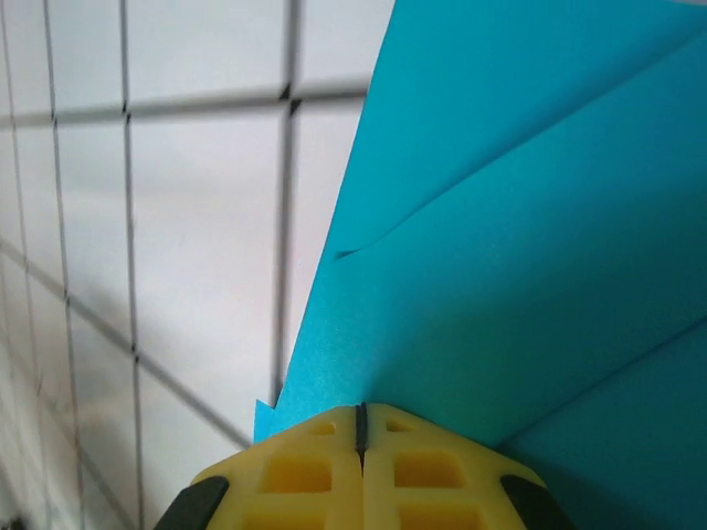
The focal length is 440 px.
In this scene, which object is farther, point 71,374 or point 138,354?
point 71,374

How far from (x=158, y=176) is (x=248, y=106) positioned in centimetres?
5.9

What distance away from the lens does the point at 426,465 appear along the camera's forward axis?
7.1 centimetres

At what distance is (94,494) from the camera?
0.26 m

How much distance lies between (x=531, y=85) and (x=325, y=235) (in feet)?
0.17

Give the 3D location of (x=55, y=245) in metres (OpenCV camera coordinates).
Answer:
(-0.178, -0.014, 0.259)

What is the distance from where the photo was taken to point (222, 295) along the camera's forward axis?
0.441ft

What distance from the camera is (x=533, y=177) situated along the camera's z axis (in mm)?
65

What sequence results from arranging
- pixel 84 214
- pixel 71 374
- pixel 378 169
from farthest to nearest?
pixel 71 374 > pixel 84 214 > pixel 378 169

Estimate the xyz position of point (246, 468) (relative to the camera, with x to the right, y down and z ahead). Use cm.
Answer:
(-1.6, 3.1, 6.7)

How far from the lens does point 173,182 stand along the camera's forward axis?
148 millimetres

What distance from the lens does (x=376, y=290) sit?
89 mm

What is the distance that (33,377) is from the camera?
0.35 metres

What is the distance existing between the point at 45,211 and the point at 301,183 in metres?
0.24

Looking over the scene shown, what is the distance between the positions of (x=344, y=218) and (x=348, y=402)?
41 millimetres

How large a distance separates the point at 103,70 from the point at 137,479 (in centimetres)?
18.5

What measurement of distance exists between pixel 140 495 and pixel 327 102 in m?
0.21

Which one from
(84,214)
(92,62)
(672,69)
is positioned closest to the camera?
(672,69)

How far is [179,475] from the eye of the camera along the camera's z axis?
173 mm

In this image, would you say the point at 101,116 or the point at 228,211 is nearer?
the point at 228,211

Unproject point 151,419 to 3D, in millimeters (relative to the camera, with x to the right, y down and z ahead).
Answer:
(-86, 64, 185)

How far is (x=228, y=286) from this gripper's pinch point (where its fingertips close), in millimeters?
63

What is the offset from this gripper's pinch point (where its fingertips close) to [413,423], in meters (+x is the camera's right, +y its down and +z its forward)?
(0.009, -0.006, -0.013)

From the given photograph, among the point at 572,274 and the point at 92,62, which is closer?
the point at 572,274

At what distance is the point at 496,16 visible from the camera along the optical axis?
6.6 centimetres

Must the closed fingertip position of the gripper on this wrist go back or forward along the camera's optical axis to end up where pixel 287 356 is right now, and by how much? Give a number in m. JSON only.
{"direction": "forward", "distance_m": 0.023}

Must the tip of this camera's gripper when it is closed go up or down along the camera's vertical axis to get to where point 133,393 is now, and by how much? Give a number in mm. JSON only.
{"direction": "down", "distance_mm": 22}
